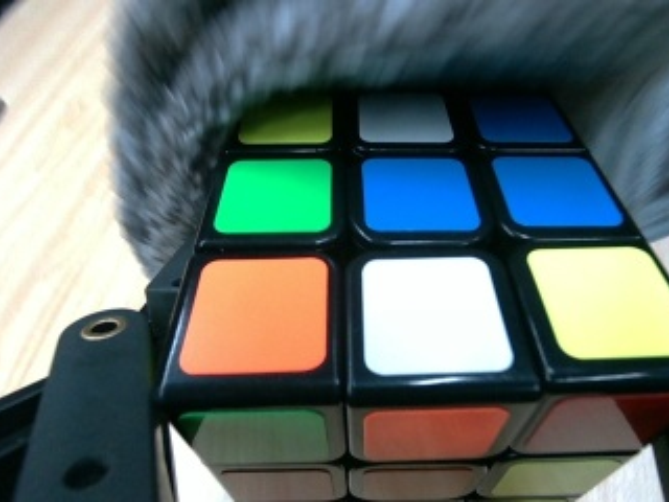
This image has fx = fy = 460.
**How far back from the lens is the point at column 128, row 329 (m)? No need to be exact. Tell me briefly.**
The point at column 128, row 329 lies at roughly 0.08 meters from the camera.

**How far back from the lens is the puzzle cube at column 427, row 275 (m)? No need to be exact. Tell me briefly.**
The puzzle cube at column 427, row 275 lies at roughly 0.07 meters from the camera.

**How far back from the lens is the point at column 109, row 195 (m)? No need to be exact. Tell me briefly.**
The point at column 109, row 195 lies at roughly 0.27 meters from the camera.

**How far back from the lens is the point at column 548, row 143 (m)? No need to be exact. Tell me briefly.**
The point at column 548, row 143 lies at roughly 0.08 meters from the camera.

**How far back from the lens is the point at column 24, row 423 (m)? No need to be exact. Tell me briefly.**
The point at column 24, row 423 lies at roughly 0.07 meters from the camera.

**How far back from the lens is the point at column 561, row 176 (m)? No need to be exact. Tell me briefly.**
The point at column 561, row 176 lies at roughly 0.08 meters from the camera.

